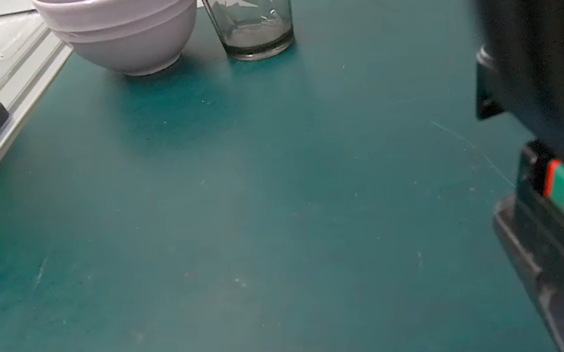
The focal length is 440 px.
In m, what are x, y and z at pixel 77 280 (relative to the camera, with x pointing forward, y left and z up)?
(0.236, 0.103, -0.051)

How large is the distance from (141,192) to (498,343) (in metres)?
0.216

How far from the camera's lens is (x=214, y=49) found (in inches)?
16.74

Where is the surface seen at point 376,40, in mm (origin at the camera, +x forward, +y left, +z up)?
(383, -82, 104)

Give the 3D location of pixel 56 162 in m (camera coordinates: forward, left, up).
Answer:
(0.326, 0.148, 0.005)

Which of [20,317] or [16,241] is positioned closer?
[20,317]

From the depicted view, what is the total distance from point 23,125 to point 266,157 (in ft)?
0.685

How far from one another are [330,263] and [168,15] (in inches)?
9.92

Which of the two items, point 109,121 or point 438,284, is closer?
point 438,284

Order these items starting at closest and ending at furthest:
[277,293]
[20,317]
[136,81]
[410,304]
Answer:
[410,304] → [277,293] → [20,317] → [136,81]

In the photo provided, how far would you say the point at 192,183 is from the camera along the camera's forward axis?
281 millimetres

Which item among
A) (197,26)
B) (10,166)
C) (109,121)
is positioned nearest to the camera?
(10,166)

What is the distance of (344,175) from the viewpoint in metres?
0.259

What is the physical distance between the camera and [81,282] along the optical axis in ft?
0.769

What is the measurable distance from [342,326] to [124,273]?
11.8 cm

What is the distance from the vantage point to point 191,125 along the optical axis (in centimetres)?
33.3

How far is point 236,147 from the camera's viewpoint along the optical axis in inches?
11.88

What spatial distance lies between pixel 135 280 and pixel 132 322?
0.082 feet

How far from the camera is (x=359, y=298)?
0.191 m

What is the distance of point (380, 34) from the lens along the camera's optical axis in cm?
39.0

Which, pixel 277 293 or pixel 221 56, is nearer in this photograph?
pixel 277 293

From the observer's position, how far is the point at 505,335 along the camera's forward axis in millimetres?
163

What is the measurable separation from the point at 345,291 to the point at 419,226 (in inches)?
2.09
